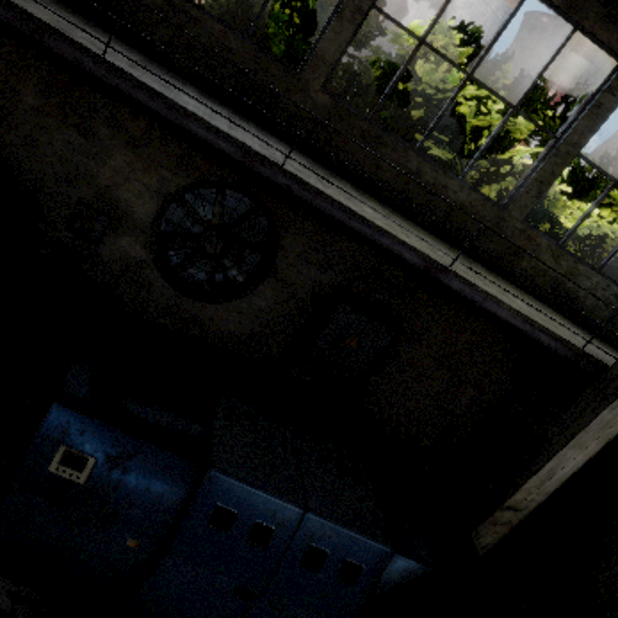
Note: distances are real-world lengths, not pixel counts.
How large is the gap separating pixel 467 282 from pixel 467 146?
814 centimetres

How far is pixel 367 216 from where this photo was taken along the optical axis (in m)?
7.39

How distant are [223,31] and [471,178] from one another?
28.5ft

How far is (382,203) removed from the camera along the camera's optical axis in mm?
9731

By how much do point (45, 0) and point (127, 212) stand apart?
126 inches

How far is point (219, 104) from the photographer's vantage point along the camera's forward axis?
857 cm

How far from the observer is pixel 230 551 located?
516 centimetres

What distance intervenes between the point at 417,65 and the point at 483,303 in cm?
929

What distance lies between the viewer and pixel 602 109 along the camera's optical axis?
31.7 ft

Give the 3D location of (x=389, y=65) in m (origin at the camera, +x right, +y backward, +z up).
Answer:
(1.99, -15.92, 6.48)

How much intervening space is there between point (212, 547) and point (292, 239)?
19.2 feet

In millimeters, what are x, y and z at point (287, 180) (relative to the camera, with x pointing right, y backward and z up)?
(-309, -7004, 1545)

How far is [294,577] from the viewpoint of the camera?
540 centimetres

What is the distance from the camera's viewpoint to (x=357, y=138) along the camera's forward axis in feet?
30.4

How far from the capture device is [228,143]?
671 cm

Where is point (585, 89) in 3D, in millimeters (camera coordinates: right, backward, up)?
(6633, -15390, 5366)

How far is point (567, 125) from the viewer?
32.0 feet
